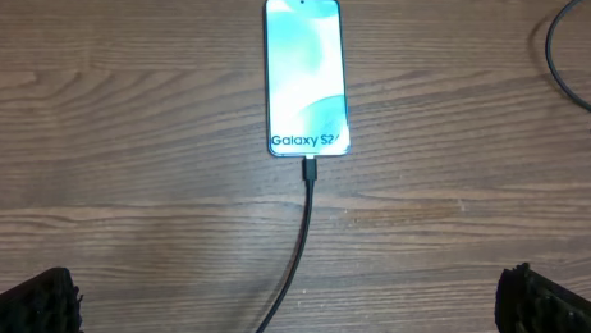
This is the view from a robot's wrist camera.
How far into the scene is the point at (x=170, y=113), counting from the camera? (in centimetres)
37.5
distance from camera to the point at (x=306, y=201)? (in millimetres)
382
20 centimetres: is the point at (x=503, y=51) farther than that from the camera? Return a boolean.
true
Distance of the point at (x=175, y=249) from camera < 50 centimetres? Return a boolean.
true
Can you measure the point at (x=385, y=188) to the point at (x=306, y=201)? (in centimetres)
7.7
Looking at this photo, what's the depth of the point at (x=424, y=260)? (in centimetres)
39.2
